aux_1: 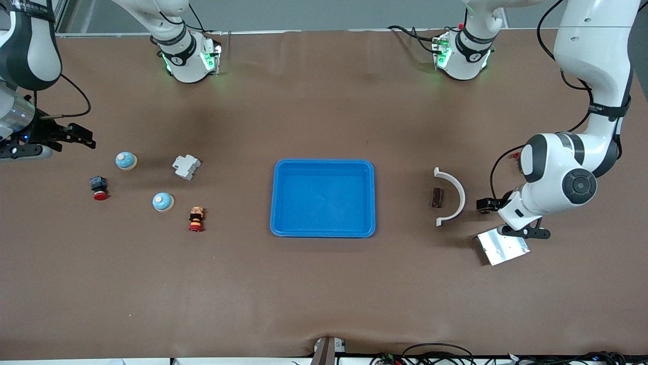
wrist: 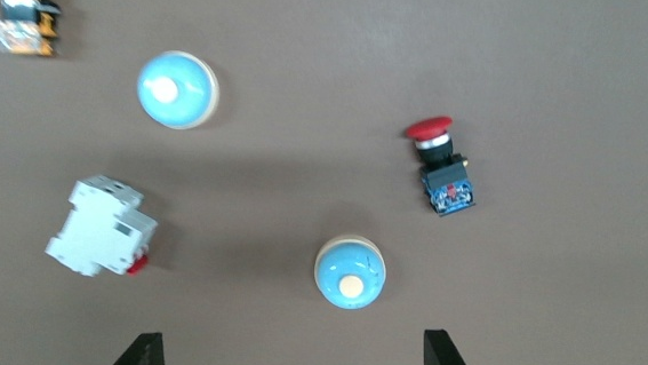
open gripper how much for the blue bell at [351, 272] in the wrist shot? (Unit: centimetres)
Roughly 6.2 cm
